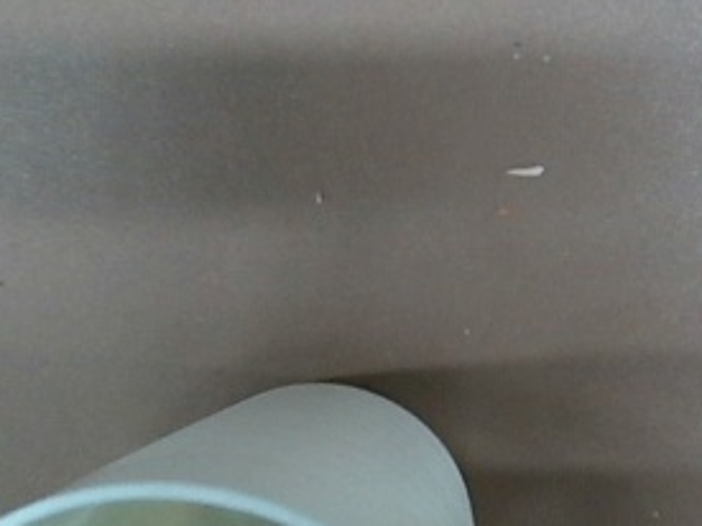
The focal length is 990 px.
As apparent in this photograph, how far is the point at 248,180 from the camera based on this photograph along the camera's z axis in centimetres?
18.9

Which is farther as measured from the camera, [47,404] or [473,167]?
[47,404]

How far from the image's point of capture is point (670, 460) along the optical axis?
7.01 inches

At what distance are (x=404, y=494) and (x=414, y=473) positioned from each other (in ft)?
0.045

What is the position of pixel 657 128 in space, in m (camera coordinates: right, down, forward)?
(0.055, -0.024, 0.171)

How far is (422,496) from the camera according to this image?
0.485 feet

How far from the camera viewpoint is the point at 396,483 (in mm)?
144

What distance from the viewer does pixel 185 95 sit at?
0.190 m

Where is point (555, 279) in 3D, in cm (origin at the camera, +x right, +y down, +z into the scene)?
(3.7, 0.3, 17.9)

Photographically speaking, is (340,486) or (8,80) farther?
(8,80)

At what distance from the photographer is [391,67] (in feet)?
0.591

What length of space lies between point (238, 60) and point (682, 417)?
10.5 centimetres

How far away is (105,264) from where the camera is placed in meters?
0.198

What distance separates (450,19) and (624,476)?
0.090m

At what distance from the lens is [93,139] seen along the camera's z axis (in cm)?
19.5

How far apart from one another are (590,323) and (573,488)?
1.27 inches

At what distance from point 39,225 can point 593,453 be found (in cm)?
11.3

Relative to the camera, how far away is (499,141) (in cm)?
17.7

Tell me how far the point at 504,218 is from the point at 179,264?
0.202 feet

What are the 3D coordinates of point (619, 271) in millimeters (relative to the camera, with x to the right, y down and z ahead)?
(49, 2, 176)

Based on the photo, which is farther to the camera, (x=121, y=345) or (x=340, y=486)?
(x=121, y=345)

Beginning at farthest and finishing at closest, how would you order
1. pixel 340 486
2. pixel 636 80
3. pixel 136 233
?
1. pixel 136 233
2. pixel 636 80
3. pixel 340 486

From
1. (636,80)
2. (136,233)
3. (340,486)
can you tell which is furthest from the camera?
(136,233)
